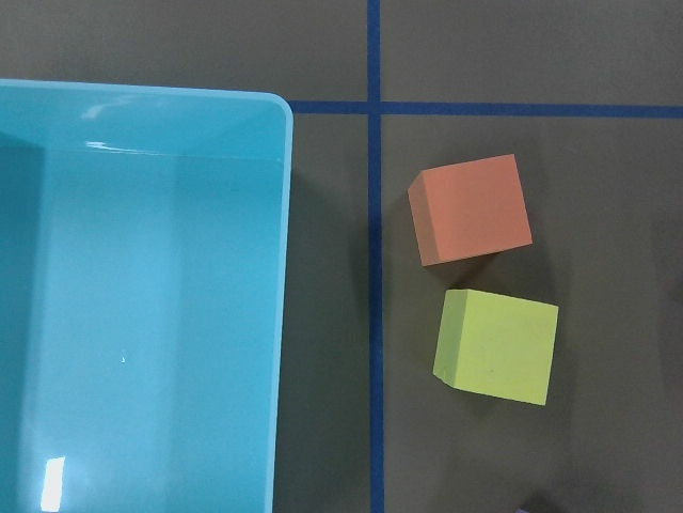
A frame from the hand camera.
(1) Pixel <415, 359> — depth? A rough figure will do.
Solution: ~37 cm
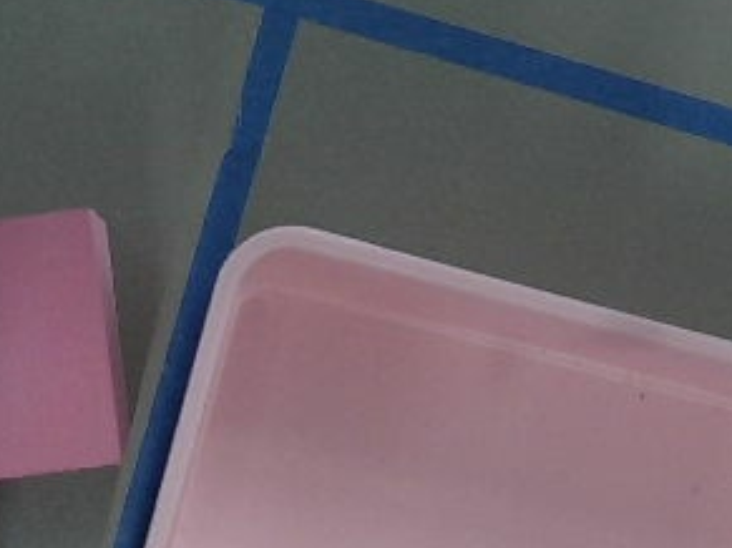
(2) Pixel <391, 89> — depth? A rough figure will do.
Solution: ~34 cm
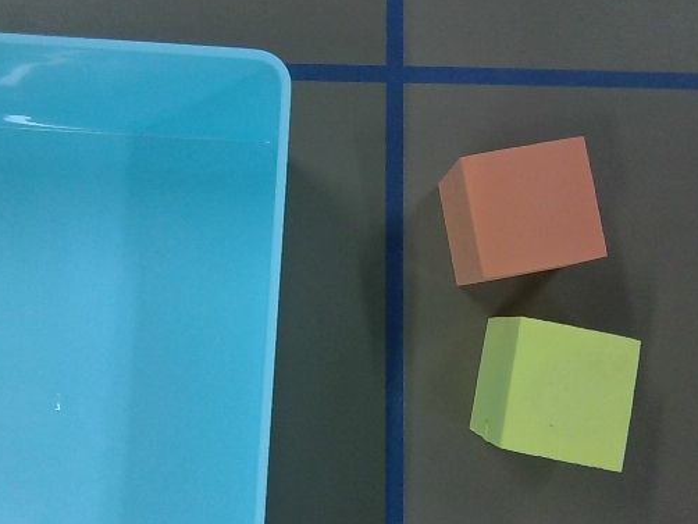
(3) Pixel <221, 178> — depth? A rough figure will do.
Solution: ~36 cm
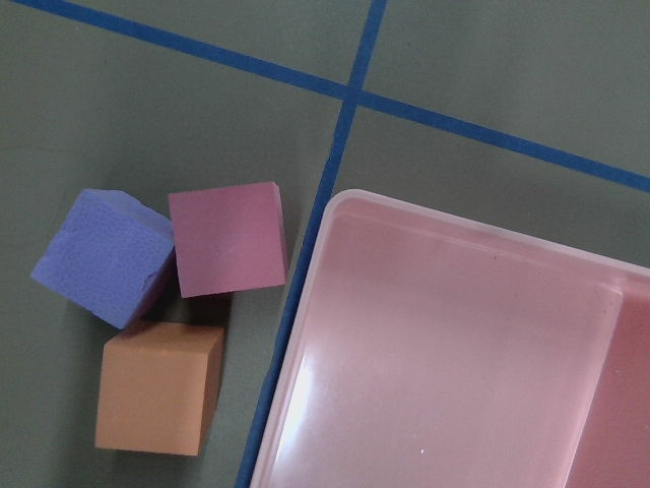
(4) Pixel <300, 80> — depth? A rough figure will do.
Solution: ~32 cm
